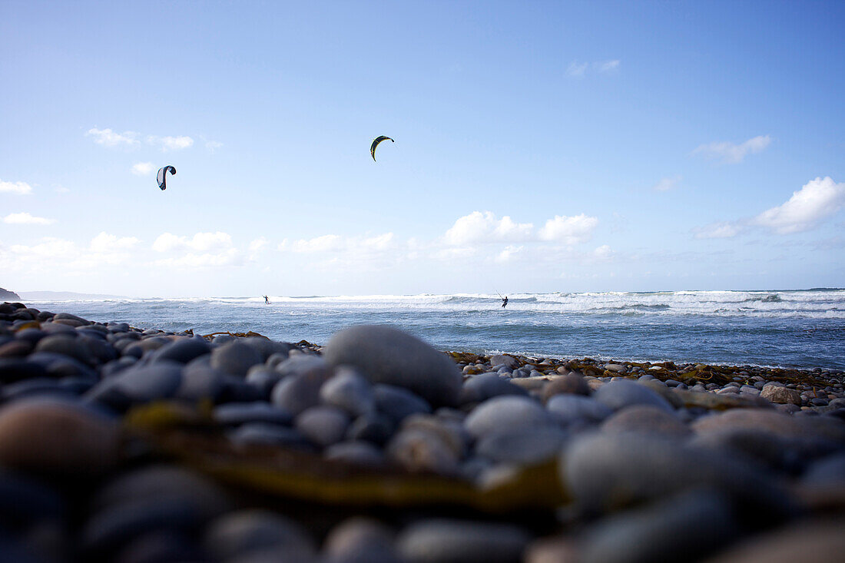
How long is the wet stone at (x=397, y=361), measured along its longest visible side?
(A) 3.0 in
(B) 4.7 in
(C) 1.9 in
(D) 7.5 in

D

Which has the larger depth value, the beach stone at (x=661, y=474) or the wet stone at (x=397, y=361)?
(A) the beach stone
(B) the wet stone

B

